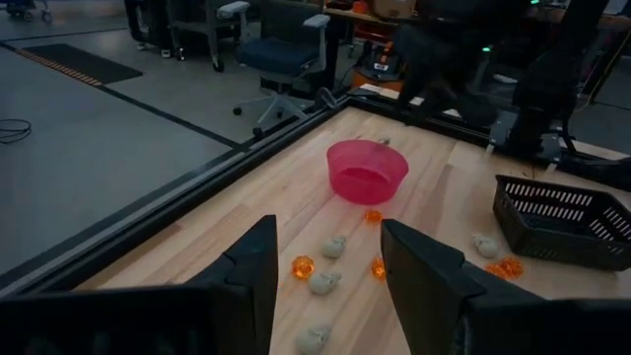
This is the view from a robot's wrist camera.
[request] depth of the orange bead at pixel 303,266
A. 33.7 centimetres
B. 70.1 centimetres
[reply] A. 33.7 centimetres
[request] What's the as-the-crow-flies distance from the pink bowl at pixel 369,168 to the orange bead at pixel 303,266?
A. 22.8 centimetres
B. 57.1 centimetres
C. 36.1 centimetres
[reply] A. 22.8 centimetres
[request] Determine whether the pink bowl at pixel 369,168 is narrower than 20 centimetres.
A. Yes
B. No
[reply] A. Yes
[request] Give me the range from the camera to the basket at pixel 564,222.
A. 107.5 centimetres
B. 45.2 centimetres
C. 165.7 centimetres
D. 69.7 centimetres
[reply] B. 45.2 centimetres
